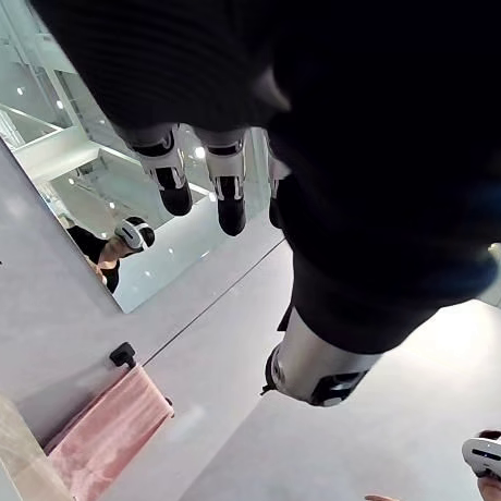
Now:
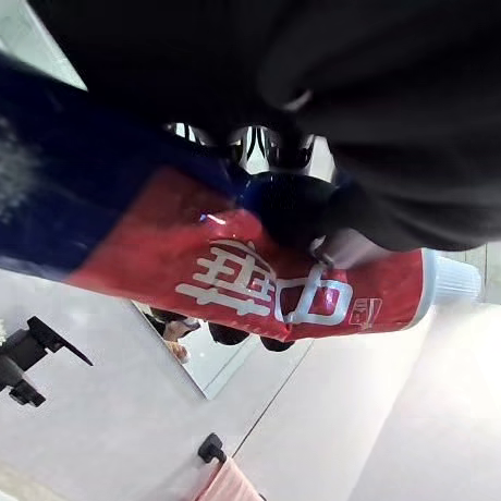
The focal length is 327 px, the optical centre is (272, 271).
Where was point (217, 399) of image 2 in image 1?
[134, 313]
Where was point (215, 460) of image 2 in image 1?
[125, 365]
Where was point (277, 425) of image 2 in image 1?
[191, 345]
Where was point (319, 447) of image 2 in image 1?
[230, 369]
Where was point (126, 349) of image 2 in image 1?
[42, 255]
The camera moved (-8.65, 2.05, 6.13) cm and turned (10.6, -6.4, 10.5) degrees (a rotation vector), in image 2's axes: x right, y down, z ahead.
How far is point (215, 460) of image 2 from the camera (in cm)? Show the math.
Match in image 1: (125, 365)
Lens distortion: small
Without the rotation = (125, 365) rotated by (-10.6, 6.4, -10.5) degrees = (183, 453)
Disparity in x = 183 - 215 = -32 px
Pixels from centre = 183 - 272 = -89 px
Depth = (focal length * move right - pixels from centre * move ahead) / disparity = (327 * (-8.65) - (-89) * 6.13) / (-32) = (-2828.55 - (-545.57)) / (-32) = -2282.98 / (-32) = 71.3 cm
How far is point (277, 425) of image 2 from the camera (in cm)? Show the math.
Match in image 1: (191, 345)
Lens distortion: small
Without the rotation = (191, 345) rotated by (-10.6, 6.4, -10.5) degrees = (246, 421)
Disparity in x = 246 - 277 = -31 px
Pixels from centre = 246 - 272 = -26 px
Depth = (focal length * move right - pixels from centre * move ahead) / disparity = (327 * (-8.65) - (-26) * 6.13) / (-31) = (-2828.55 - (-159.38)) / (-31) = -2669.17 / (-31) = 86.1 cm
